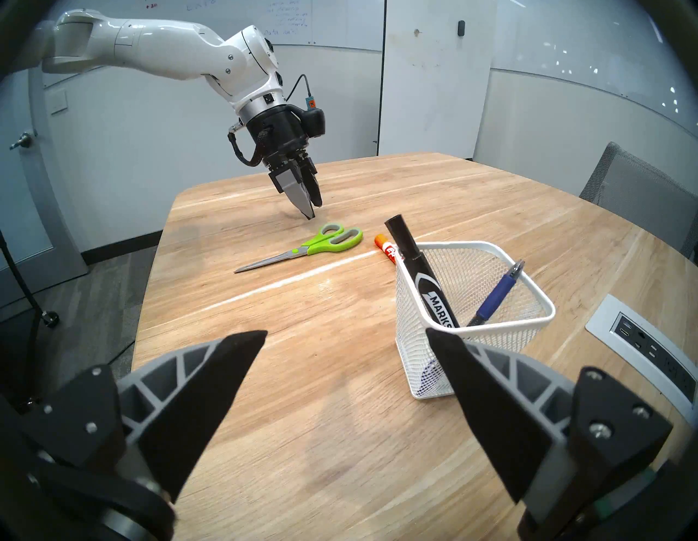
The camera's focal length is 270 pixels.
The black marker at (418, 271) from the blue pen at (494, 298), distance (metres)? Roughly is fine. approximately 0.06 metres
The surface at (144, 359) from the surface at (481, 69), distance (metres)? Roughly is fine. approximately 2.97 metres
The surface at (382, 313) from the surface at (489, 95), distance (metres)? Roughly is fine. approximately 2.96 metres
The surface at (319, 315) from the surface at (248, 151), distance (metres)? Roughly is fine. approximately 1.84 metres
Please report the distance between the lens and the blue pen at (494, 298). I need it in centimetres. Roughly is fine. approximately 19 centimetres
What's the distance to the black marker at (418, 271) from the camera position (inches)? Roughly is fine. approximately 8 inches
